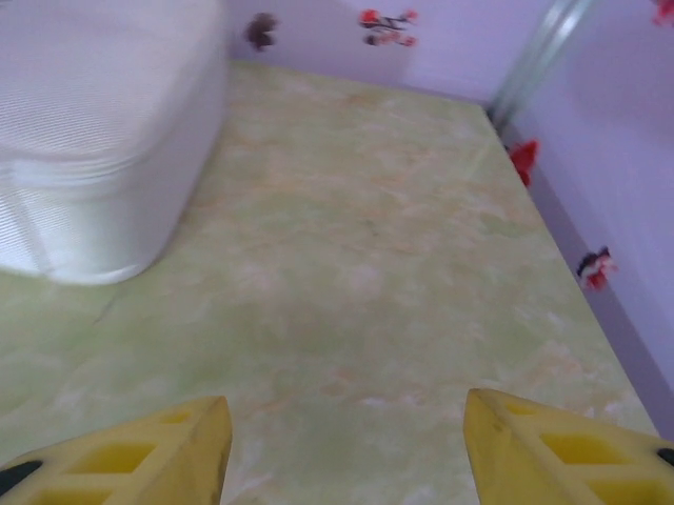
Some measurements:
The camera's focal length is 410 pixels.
the white box @ (113, 86) depth along approach from the gripper tips (mm)	162
wrist-cam fingertip alignment to the white box @ (113, 86) (mm; use signs: + is right and up)	(-122, 62)
